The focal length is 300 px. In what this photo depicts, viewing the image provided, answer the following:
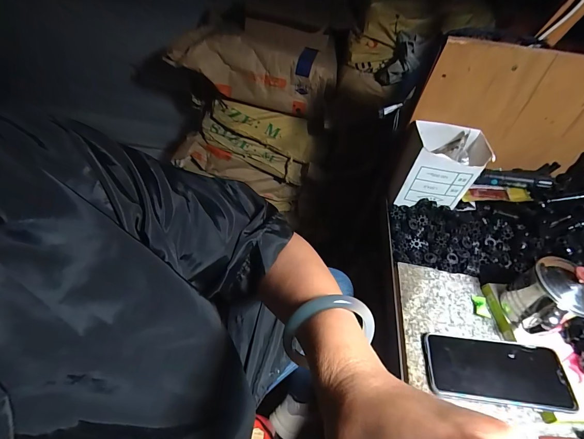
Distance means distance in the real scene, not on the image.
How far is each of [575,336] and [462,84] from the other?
398mm

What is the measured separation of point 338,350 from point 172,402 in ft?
0.543

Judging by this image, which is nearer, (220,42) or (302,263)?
(302,263)

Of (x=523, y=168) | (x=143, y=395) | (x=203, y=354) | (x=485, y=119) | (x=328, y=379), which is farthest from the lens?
(x=523, y=168)

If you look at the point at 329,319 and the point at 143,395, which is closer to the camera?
the point at 329,319

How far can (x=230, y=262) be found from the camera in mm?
277

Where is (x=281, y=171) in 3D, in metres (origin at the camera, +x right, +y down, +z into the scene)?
(-0.042, -0.198, 1.231)

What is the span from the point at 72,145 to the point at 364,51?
96.4 cm

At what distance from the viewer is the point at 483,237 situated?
1.789ft

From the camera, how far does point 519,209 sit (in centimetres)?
54.6

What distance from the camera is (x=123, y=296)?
20.2cm

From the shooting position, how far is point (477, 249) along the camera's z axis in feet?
1.696

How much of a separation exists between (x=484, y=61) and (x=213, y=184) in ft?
1.469

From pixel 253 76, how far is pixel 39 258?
2.930ft

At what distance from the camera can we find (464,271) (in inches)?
19.40

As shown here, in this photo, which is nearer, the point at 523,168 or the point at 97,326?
the point at 97,326

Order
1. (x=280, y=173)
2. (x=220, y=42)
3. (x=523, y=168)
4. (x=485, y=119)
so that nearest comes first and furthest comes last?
(x=485, y=119), (x=523, y=168), (x=220, y=42), (x=280, y=173)

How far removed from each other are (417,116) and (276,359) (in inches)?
19.52

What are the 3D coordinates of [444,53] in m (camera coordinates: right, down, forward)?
(0.229, -0.248, 0.446)

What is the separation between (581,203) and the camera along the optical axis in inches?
20.77

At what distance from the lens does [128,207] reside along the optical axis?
0.694ft

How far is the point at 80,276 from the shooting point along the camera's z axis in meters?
0.188

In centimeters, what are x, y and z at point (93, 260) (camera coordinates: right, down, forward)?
(-12.6, 2.6, 18.9)
